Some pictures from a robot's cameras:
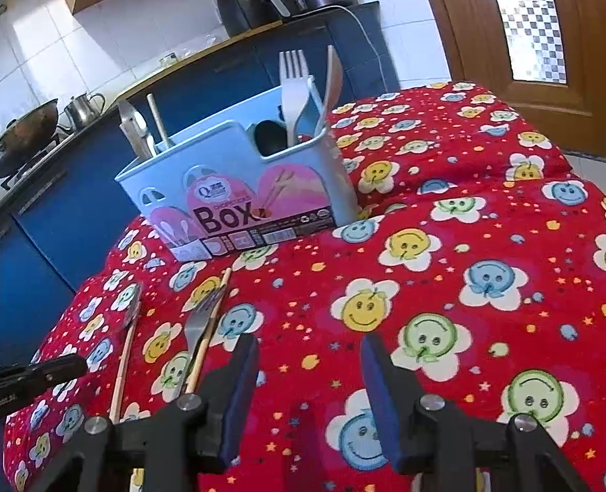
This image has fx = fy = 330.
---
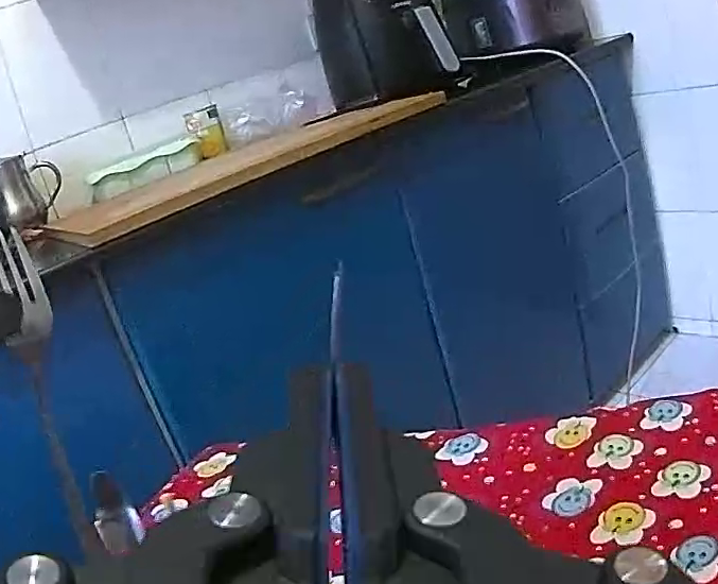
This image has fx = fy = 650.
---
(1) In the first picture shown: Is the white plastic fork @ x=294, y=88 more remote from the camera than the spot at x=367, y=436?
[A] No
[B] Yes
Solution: B
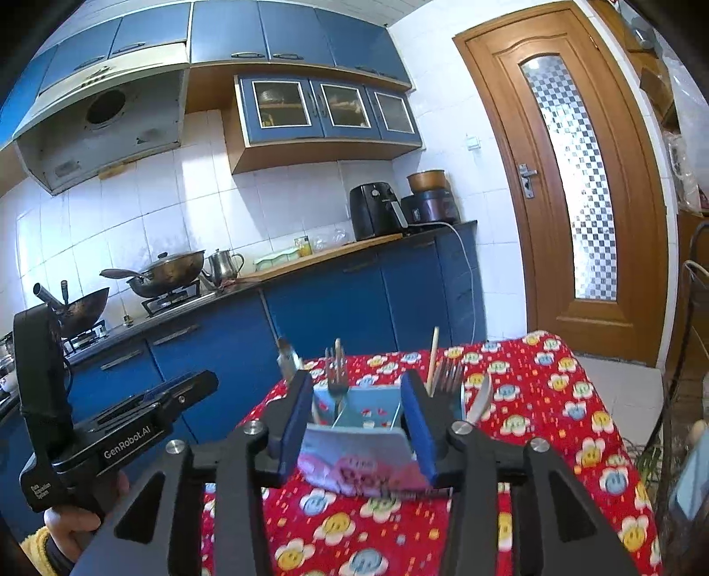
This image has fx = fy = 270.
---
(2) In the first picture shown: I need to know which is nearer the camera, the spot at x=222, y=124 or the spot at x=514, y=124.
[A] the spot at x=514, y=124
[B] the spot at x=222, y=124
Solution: B
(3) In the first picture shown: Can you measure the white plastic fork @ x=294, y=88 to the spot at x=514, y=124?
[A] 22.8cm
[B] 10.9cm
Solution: A
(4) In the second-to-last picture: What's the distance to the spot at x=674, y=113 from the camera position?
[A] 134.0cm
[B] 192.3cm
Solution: A
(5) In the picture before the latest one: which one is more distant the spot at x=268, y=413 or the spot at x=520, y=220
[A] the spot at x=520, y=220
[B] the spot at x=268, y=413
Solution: A
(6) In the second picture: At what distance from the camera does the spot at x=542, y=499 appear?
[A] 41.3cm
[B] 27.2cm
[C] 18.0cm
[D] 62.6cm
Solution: A
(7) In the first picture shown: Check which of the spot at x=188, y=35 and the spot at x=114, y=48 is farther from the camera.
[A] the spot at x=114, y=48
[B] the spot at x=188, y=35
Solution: B
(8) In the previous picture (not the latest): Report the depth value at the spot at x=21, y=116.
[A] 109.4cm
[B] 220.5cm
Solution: A
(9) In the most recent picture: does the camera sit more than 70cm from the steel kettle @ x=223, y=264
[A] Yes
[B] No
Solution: A
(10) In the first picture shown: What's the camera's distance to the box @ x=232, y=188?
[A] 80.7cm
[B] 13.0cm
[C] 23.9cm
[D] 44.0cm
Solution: C
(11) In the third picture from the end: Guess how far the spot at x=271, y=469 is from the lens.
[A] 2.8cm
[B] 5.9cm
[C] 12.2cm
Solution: C
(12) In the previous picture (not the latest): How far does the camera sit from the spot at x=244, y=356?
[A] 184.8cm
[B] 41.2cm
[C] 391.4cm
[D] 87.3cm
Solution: D
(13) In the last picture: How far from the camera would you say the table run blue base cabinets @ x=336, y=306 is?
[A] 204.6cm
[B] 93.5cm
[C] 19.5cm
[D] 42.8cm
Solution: B
